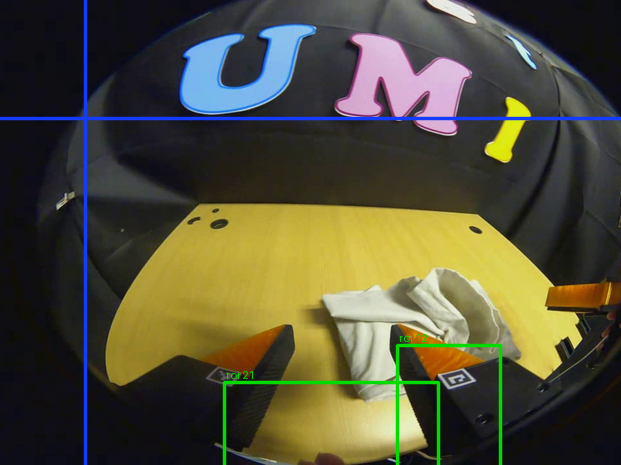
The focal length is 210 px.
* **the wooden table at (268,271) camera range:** 39.8 cm.
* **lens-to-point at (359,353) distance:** 20.8 cm.
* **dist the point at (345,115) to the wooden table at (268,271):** 42.3 cm.
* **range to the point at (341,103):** 37.7 cm.
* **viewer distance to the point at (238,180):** 57.1 cm.
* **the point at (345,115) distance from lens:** 40.4 cm.
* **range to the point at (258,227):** 54.3 cm.
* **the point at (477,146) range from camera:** 42.3 cm.
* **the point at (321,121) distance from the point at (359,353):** 51.1 cm.
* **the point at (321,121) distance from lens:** 41.9 cm.
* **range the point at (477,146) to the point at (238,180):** 73.2 cm.
